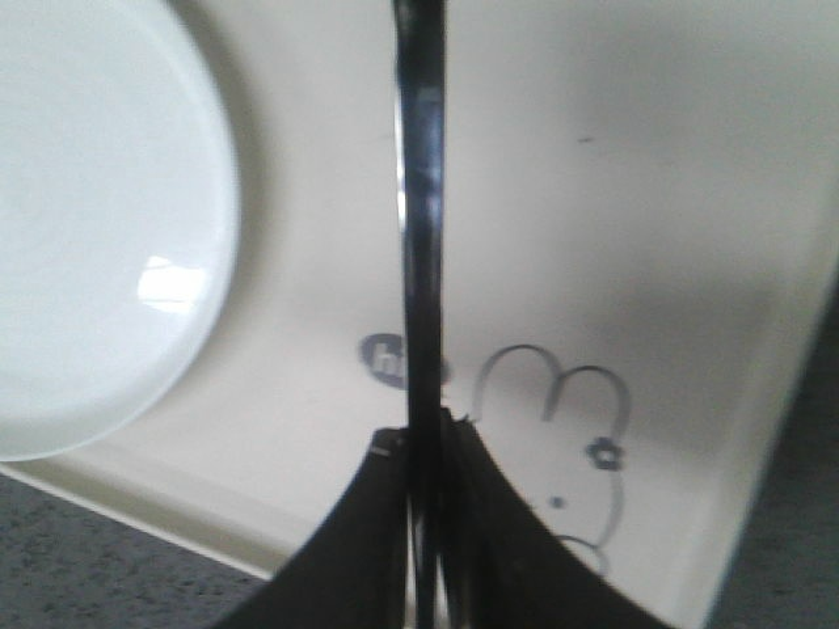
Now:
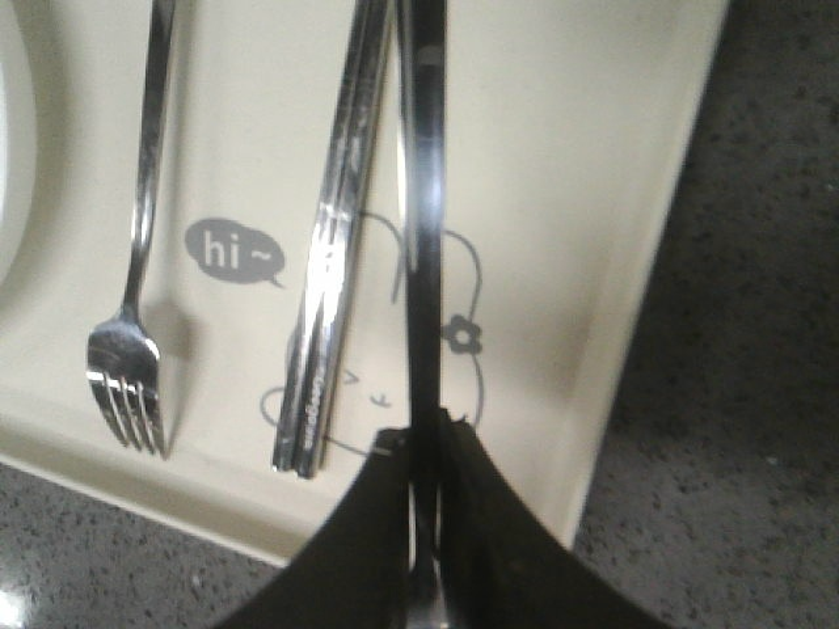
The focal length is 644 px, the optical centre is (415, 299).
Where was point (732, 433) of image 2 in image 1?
[821, 550]
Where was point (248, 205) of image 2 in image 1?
hidden
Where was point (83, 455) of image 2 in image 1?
[220, 538]
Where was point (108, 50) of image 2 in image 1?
[313, 179]
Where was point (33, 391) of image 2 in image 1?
[174, 473]
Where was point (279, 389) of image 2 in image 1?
hidden
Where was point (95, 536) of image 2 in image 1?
[211, 617]
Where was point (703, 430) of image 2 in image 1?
[799, 547]
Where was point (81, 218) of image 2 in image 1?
[260, 319]
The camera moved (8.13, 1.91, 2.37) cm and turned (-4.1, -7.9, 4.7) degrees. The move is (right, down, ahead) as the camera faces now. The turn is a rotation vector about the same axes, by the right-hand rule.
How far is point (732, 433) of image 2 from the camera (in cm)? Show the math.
Same point in image 1: (821, 550)
Lens distortion: small
Without the rotation = (821, 550) rotated by (4.1, 7.9, -4.7) degrees = (965, 482)
Disparity in x = 965 − 732 = 233 px
Pixels from centre = 965 − 415 = 550 px
Depth = (focal length × move right − pixels from centre × move ahead) ÷ disparity = (644 × 8.13 − 550 × 2.37) ÷ 233 = (5235.72 − 1303.5) ÷ 233 = 3932.22 ÷ 233 = 16.9 cm
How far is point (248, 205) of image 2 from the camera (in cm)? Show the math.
Same point in image 1: hidden, so can't triangulate
Estimated depth ≈ 19.0 cm
